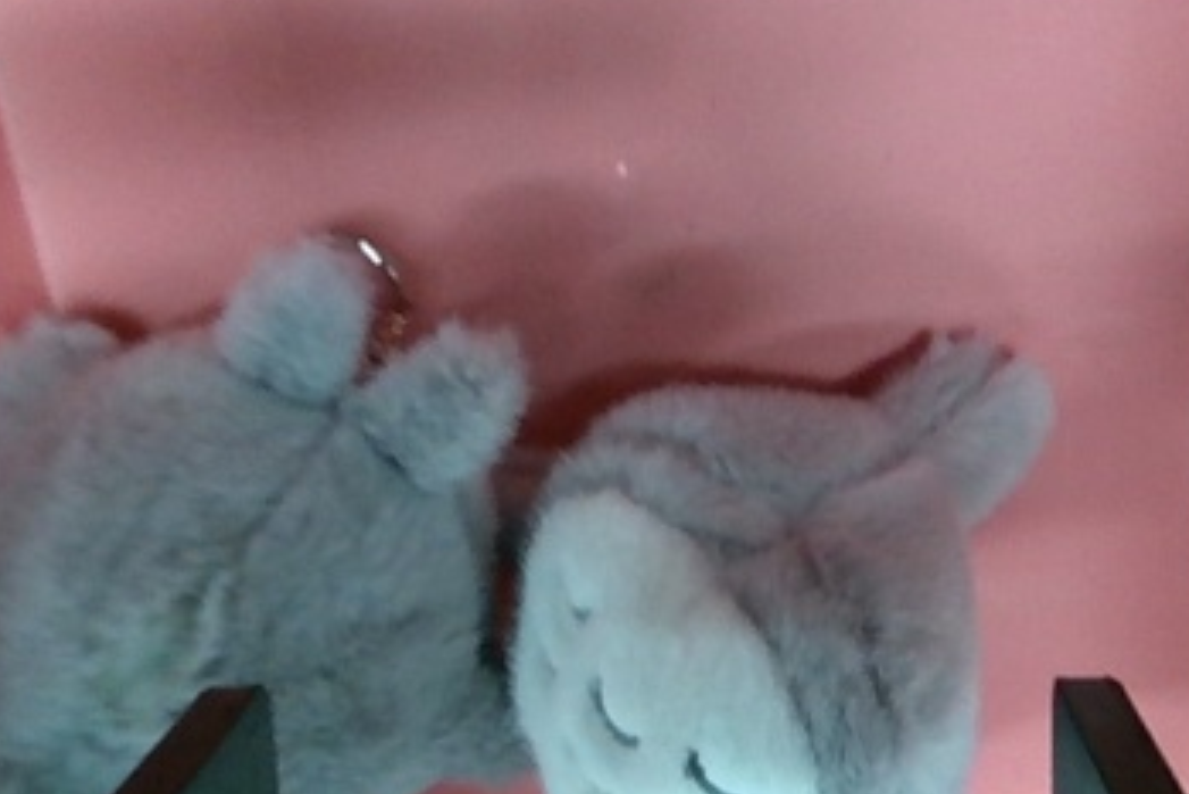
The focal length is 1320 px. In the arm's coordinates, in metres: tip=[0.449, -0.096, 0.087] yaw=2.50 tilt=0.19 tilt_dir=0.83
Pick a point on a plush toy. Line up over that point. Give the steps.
Plush toy: at (747, 628)
Going straight down, the gripper lands at: (683, 531)
Offset right in the picture ≈ 0.010 m
Offset up in the picture ≈ -0.010 m
Picture right, in the arm's axes = (cos(yaw), sin(yaw)) = (cos(2.50), sin(2.50)) = (-0.801, 0.598)
Picture up, in the arm's axes = (-sin(yaw), cos(yaw)) = (-0.598, -0.801)
Move = offset right · picture right + offset up · picture up = 0.010 · (-0.801, 0.598) + (-0.010) · (-0.598, -0.801) = (-0.002, 0.014) m
Target = tip + move = (0.449, -0.096) + (-0.002, 0.014) = (0.447, -0.082) m
Distance to move = √((-0.002)² + 0.014²) = 0.014 m
Lined up before moving (within 0.02 m)? 0.014 < 0.02, so yes
